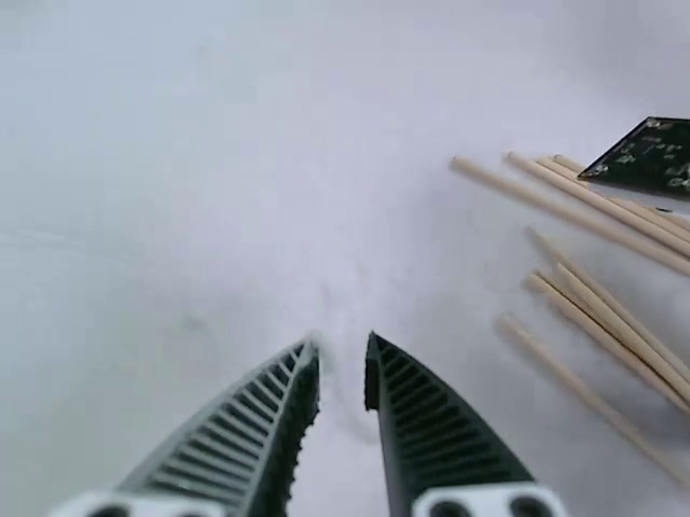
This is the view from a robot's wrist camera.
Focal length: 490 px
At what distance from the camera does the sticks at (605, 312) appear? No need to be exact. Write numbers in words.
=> Two hundred thirty-three millimetres.
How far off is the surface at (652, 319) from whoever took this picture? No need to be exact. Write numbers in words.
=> Two hundred twenty-nine millimetres.
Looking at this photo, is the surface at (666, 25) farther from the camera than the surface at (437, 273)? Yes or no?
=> Yes.
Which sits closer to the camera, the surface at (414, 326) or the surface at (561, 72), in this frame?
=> The surface at (414, 326).
